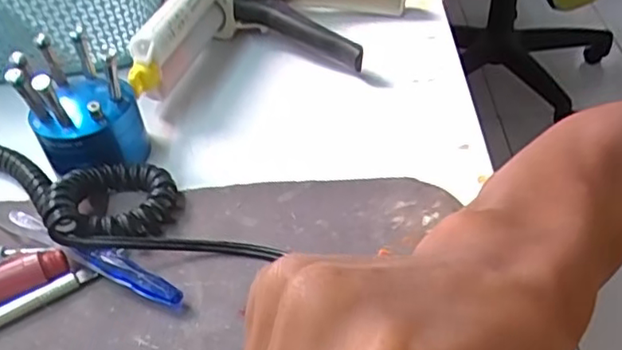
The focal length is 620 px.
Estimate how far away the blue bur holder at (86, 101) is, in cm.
34.4
